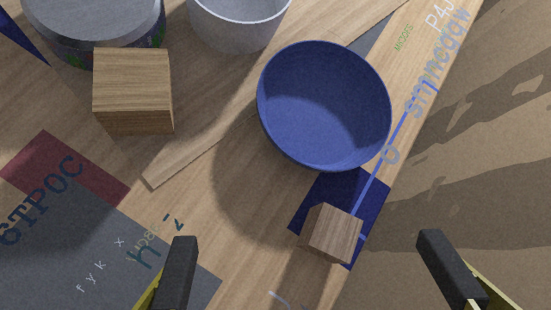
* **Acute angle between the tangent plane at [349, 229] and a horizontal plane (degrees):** 0°
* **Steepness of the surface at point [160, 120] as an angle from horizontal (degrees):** 90°
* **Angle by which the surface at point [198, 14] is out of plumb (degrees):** 5°
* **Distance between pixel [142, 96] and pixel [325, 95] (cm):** 14 centimetres
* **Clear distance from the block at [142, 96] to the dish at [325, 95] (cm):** 6 centimetres
